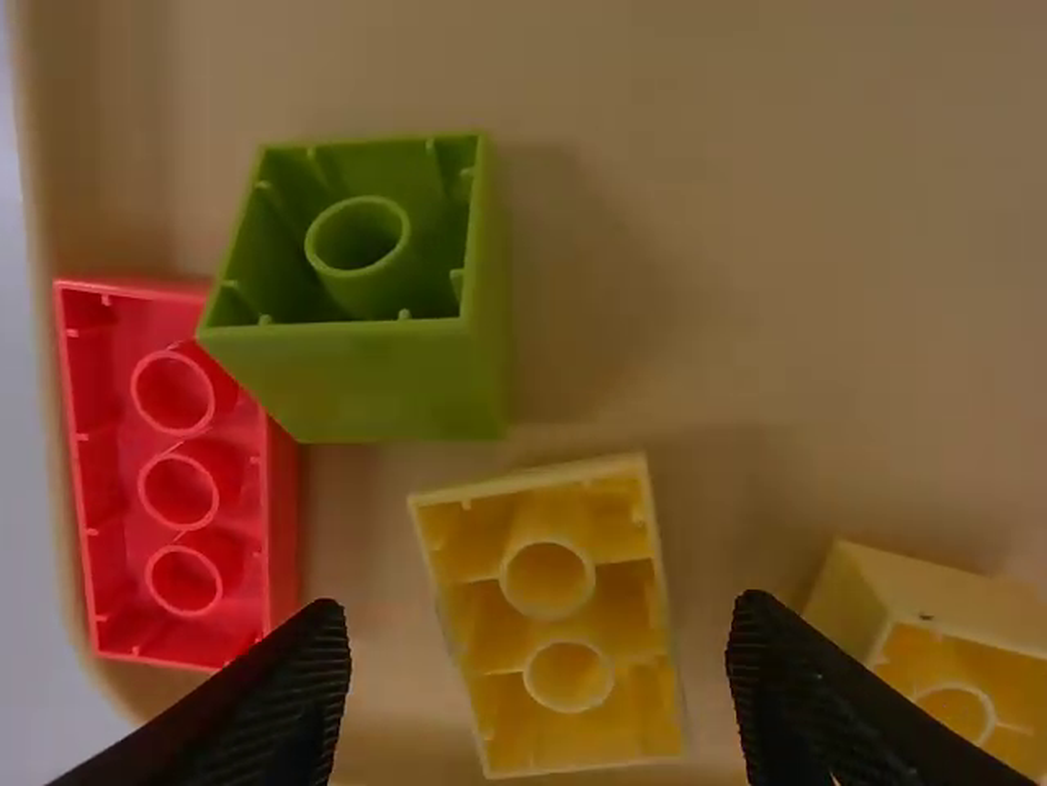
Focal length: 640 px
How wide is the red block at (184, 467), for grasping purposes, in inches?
Roughly 1.4 in
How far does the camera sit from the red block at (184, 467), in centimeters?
Roughly 10.6 cm
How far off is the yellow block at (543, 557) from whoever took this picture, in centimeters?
Roughly 9.3 cm
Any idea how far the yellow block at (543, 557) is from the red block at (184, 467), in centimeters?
Roughly 6.2 cm
